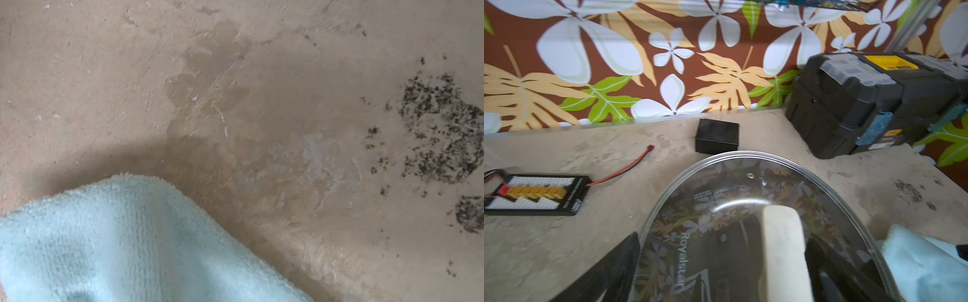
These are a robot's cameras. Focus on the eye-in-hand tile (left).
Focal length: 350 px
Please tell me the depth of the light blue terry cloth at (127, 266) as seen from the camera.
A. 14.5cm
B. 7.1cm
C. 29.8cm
A
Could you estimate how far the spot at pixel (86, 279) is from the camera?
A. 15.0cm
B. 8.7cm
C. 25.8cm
A
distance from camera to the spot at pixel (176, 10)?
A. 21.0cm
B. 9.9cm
A
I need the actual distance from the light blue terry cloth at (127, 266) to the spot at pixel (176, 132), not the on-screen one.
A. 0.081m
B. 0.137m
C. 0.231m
A
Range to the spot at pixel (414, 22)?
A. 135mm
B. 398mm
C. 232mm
C
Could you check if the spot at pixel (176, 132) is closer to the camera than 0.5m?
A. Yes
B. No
A
